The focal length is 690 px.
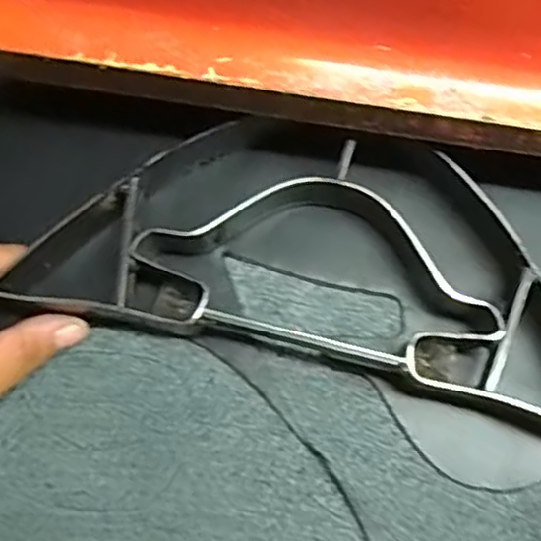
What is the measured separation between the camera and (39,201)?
387 mm

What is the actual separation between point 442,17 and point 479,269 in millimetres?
136

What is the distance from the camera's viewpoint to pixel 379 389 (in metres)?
0.33

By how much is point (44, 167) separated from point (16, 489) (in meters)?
0.17

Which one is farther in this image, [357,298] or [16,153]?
[16,153]

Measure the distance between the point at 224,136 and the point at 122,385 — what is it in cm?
13.2

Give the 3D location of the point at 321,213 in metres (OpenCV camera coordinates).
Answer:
(0.026, -0.029, 0.348)

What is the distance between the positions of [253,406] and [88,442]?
3.00 inches

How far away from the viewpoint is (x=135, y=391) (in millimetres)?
329

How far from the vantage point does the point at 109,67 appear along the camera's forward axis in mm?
299

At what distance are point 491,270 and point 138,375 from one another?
0.18 m

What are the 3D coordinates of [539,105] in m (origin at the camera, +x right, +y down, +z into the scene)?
(0.115, -0.071, 0.287)

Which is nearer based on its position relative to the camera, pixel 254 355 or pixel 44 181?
pixel 254 355

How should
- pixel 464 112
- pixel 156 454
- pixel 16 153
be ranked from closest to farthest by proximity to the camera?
1. pixel 464 112
2. pixel 156 454
3. pixel 16 153

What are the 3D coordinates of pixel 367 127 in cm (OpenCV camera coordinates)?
(4.3, -6.4, 30.5)

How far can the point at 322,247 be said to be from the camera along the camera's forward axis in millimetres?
345

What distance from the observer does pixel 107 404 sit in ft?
1.08

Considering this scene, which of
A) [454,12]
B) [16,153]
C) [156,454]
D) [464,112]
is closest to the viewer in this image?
[454,12]

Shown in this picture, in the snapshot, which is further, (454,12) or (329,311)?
(329,311)

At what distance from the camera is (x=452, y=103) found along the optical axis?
0.951 ft

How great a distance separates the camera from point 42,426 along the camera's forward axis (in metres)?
0.33

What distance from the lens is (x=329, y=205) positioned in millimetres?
348

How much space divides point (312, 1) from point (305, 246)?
0.12 metres
